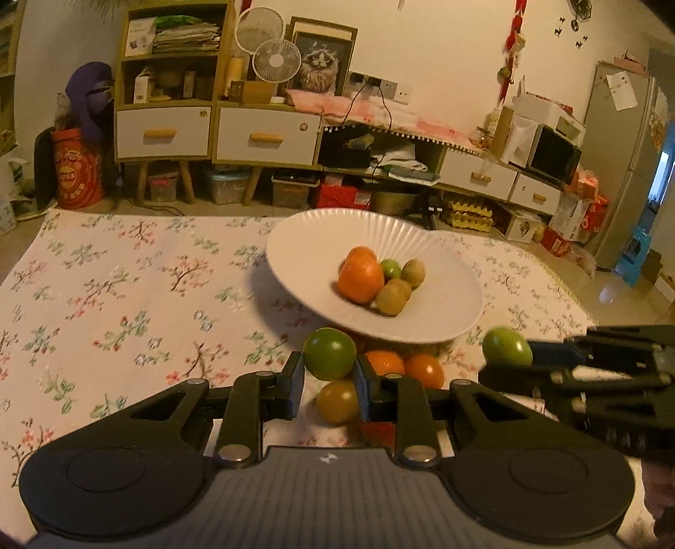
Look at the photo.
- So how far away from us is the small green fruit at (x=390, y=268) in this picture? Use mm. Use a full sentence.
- The small green fruit at (x=390, y=268) has a depth from the camera of 304 millimetres.
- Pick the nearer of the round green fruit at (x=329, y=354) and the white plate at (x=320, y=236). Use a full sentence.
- Of the round green fruit at (x=329, y=354) and the white plate at (x=320, y=236), the one in front from the camera's view is the round green fruit.
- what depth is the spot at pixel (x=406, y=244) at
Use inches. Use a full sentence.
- The spot at pixel (x=406, y=244) has a depth from the camera of 13.9 inches.
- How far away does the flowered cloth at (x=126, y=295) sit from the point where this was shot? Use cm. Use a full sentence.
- The distance between the lens and the flowered cloth at (x=126, y=295) is 23.8 centimetres.
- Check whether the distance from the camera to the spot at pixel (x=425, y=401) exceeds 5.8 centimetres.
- Yes.
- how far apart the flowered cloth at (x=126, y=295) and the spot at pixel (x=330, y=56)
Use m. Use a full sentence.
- A string stretched from the flowered cloth at (x=126, y=295) to the spot at pixel (x=330, y=56) would measure 1.292 metres.
